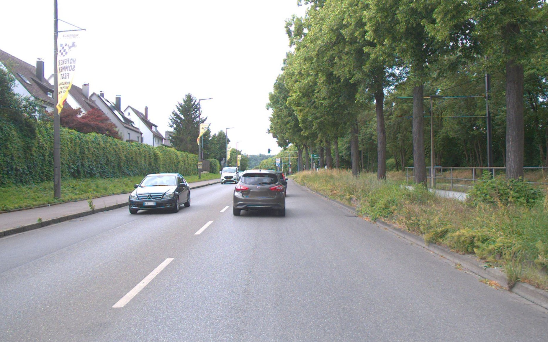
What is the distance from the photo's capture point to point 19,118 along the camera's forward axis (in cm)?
2202

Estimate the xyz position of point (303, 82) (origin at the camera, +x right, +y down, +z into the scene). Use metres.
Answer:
(1.93, -5.57, 31.19)

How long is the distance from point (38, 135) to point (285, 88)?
2176 centimetres

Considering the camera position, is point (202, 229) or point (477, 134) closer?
point (202, 229)

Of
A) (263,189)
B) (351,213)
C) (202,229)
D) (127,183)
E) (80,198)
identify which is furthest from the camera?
(127,183)

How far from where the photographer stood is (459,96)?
43060 millimetres

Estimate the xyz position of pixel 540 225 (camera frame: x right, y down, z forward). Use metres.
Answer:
(3.80, 0.75, 6.74)

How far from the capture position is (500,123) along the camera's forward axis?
37049 mm

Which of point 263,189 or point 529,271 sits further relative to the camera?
point 263,189

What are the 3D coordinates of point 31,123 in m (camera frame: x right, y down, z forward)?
(-11.66, -2.20, 23.06)

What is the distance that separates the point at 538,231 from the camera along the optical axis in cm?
650

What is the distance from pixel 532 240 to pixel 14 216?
1599 cm

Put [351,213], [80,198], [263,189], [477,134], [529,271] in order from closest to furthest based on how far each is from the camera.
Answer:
1. [529,271]
2. [263,189]
3. [351,213]
4. [80,198]
5. [477,134]

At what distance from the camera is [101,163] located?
32.9 metres

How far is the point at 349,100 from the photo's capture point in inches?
1109

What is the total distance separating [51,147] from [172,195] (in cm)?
1059

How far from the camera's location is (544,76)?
29678mm

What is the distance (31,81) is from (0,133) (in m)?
33.6

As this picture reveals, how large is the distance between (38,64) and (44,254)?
50.4 meters

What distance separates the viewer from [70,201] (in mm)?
22339

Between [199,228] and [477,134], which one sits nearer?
[199,228]

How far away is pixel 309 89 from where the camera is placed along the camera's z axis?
3106 cm

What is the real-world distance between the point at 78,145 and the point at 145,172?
14462 mm
